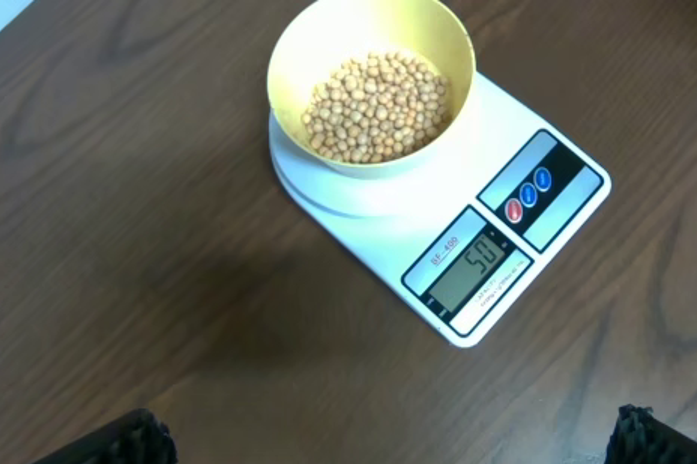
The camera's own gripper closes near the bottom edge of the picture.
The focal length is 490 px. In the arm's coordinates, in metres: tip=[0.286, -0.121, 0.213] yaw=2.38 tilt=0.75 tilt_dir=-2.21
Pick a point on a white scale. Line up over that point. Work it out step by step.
White scale: at (457, 227)
Going straight down, the gripper lands at: (428, 424)
Offset right in the image ~ 0.021 m
Offset up in the image ~ 0.121 m
Image right, in the arm's axes = (cos(yaw), sin(yaw)) = (cos(2.38), sin(2.38)) = (-0.724, 0.690)
Image up, in the arm's axes = (-sin(yaw), cos(yaw)) = (-0.690, -0.724)
Move = offset right * image right + offset up * image up = 0.021 * (-0.724, 0.690) + 0.121 * (-0.690, -0.724) = (-0.099, -0.073) m
Target = tip + move = (0.286, -0.121) + (-0.099, -0.073) = (0.187, -0.194) m
Length of the move = sqrt((-0.099)**2 + (-0.073)**2) = 0.123 m
Lined up before moving (within 0.02 m)? 0.123 >= 0.02, so no
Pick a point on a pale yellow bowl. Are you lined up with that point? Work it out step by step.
Pale yellow bowl: at (344, 29)
Going straight down, the gripper lands at: (428, 424)
Offset right in the image ~ -0.047 m
Offset up in the image ~ 0.239 m
Image right, in the arm's axes = (cos(yaw), sin(yaw)) = (cos(2.38), sin(2.38)) = (-0.724, 0.690)
Image up, in the arm's axes = (-sin(yaw), cos(yaw)) = (-0.690, -0.724)
Move = offset right * image right + offset up * image up = -0.047 * (-0.724, 0.690) + 0.239 * (-0.690, -0.724) = (-0.131, -0.205) m
Target = tip + move = (0.286, -0.121) + (-0.131, -0.205) = (0.155, -0.326) m
Length of the move = sqrt((-0.131)**2 + (-0.205)**2) = 0.243 m
Lined up (within 0.02 m)? 0.243 >= 0.02, so no
